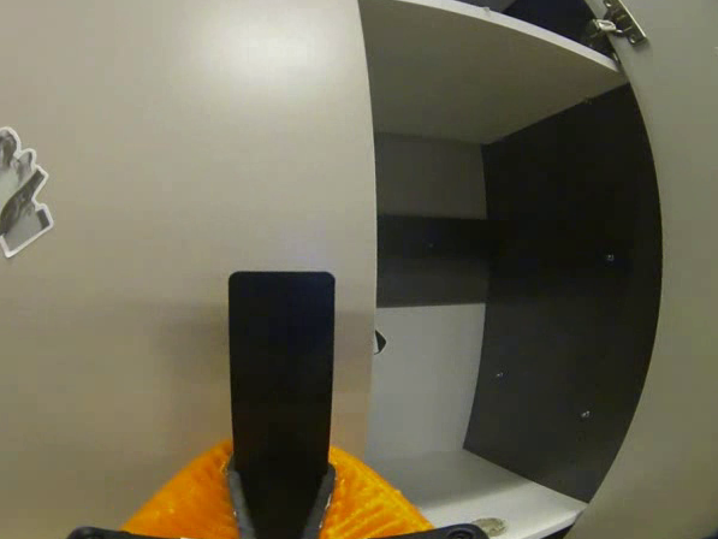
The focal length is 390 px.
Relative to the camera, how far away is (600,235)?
1.015 ft

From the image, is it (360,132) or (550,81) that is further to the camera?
(550,81)

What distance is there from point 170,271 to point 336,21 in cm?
15.3

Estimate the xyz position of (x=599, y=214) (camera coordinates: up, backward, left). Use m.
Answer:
(0.057, -0.310, -0.231)

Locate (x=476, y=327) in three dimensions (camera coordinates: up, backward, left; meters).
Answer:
(-0.091, -0.518, -0.168)

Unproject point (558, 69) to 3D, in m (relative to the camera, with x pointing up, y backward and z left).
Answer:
(0.186, -0.250, -0.178)

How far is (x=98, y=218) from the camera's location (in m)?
0.124

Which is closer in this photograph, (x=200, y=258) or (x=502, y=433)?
(x=200, y=258)

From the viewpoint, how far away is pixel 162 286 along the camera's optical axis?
0.431ft

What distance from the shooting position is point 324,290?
0.110m

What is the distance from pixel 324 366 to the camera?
110 millimetres

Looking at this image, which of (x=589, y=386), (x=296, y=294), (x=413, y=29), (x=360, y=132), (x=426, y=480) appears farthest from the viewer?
(x=426, y=480)

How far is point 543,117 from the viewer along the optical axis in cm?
36.6

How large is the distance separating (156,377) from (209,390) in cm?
2.2

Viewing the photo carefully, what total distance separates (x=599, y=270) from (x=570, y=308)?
0.059 meters

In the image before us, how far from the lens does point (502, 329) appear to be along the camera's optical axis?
47.2 centimetres

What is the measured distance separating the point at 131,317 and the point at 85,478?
0.323 feet

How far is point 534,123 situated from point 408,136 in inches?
6.59

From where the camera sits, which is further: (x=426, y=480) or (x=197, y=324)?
(x=426, y=480)

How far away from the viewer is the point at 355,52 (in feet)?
0.499

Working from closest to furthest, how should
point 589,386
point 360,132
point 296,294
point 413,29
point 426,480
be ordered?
point 296,294 < point 360,132 < point 413,29 < point 589,386 < point 426,480

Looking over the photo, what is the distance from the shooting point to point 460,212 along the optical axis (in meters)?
0.506

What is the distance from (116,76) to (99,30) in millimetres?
40
